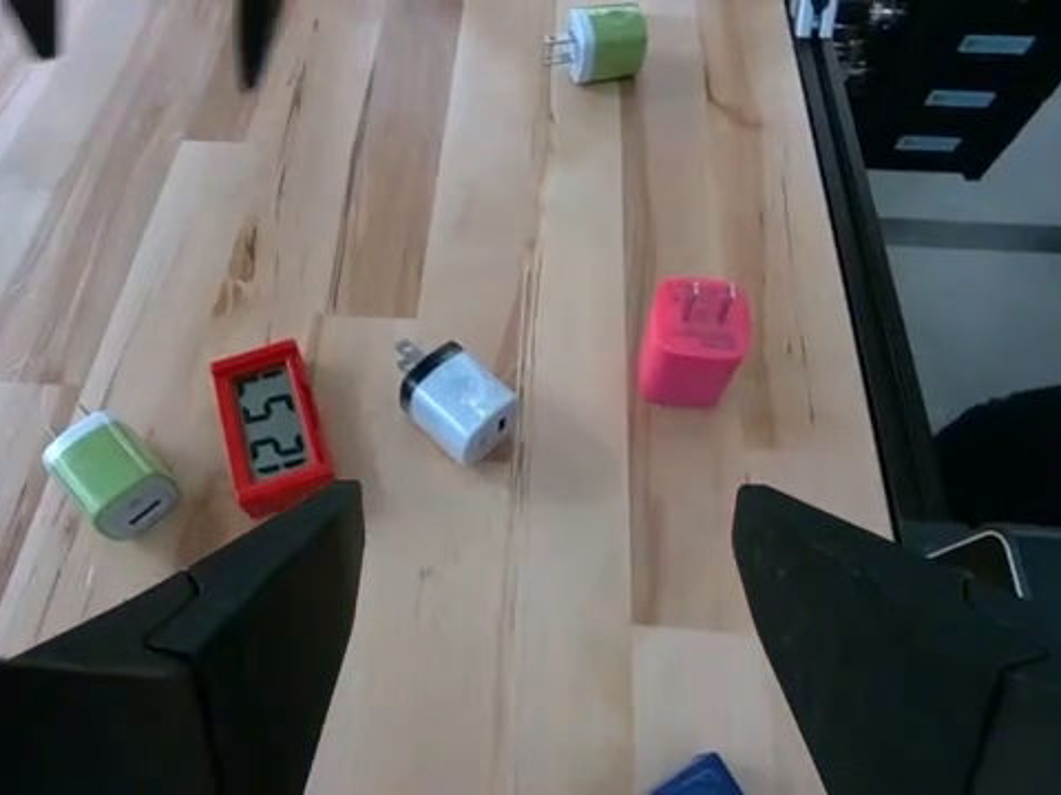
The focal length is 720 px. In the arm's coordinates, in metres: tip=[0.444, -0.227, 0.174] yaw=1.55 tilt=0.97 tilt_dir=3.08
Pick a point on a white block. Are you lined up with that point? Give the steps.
White block: at (460, 409)
Spot straight below the gripper: (488, 730)
Gap right in the picture ~ -0.011 m
Gap up in the picture ~ 0.097 m
Picture right, in the arm's axes = (cos(yaw), sin(yaw)) = (cos(1.55), sin(1.55)) = (0.021, 1.000)
Picture up, in the arm's axes = (-sin(yaw), cos(yaw)) = (-1.000, 0.021)
Move = gap right * picture right + gap up * picture up = -0.011 * (0.021, 1.000) + 0.097 * (-1.000, 0.021) = (-0.097, -0.009) m
Target = tip + move = (0.444, -0.227) + (-0.097, -0.009) = (0.347, -0.236) m
Distance to move = sqrt((-0.097)**2 + (-0.009)**2) = 0.097 m
Lined up (within 0.02 m)? 0.097 >= 0.02, so no
